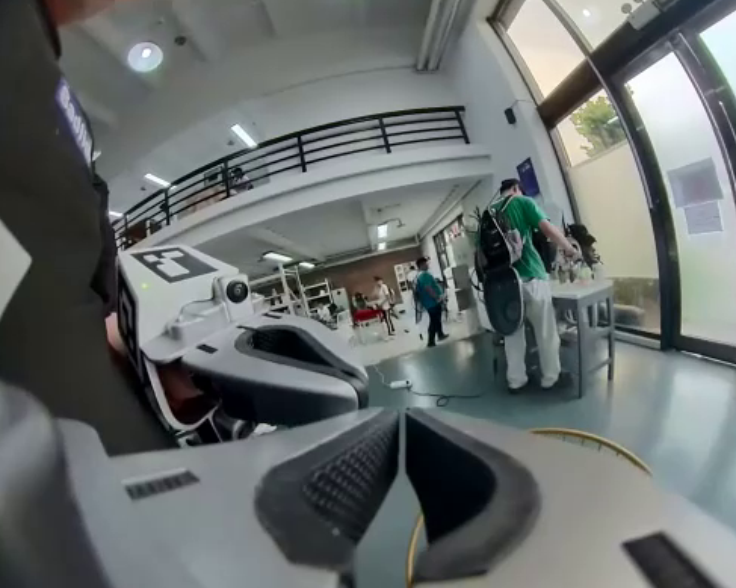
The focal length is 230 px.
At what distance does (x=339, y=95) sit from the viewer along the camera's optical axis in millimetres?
2780

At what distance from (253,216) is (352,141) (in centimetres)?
172.3

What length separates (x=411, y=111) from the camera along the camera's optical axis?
278.7 centimetres

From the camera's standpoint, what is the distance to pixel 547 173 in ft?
5.74

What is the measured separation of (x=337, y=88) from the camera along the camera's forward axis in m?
2.76

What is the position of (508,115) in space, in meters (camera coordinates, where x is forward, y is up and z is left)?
(1.950, 2.110, -1.579)

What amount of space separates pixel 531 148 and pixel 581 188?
681 mm

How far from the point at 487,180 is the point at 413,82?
1973 mm

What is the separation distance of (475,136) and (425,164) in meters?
1.02

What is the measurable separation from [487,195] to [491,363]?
2.47 m

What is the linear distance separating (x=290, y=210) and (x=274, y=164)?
854 millimetres

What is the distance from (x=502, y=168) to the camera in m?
2.44

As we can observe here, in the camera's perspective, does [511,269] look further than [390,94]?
No

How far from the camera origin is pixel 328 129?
2.85 m

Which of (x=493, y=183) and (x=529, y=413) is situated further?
(x=493, y=183)

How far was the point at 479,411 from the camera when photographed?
56.26 inches

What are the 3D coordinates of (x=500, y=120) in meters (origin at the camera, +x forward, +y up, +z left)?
(2.127, 2.182, -1.587)

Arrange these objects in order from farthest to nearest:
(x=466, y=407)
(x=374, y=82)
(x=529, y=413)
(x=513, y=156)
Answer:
(x=374, y=82), (x=513, y=156), (x=466, y=407), (x=529, y=413)

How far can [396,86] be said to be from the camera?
108.59 inches

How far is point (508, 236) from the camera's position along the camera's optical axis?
1289 mm

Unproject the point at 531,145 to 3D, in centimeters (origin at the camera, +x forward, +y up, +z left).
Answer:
(181.4, 160.9, -170.2)

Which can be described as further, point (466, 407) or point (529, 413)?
point (466, 407)

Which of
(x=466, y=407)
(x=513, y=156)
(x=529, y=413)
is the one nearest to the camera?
(x=529, y=413)
